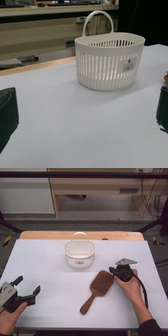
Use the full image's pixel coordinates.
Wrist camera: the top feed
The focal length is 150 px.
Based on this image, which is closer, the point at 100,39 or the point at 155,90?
the point at 155,90

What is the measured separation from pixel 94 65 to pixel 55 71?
0.156 meters

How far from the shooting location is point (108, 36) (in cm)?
40.4

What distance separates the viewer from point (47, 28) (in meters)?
1.439

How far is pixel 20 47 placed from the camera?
1.386 m

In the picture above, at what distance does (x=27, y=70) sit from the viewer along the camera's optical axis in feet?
1.433

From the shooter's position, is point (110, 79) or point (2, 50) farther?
point (2, 50)

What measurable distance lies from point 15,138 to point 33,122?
40 mm

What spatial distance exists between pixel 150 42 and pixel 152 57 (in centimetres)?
84.7

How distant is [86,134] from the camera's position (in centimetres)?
23.4

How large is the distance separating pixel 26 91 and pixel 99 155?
217mm

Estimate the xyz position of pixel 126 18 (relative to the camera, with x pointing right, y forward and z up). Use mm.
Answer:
(396, 1468, 619)

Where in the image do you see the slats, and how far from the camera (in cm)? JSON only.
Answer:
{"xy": [109, 59], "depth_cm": 30.3}

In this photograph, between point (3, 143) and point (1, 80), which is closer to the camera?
point (3, 143)

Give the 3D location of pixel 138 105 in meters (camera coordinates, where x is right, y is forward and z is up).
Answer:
(0.103, 0.301, -0.041)

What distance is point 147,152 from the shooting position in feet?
0.686

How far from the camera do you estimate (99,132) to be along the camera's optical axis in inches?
9.37

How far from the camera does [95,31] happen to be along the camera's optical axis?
1.755 metres
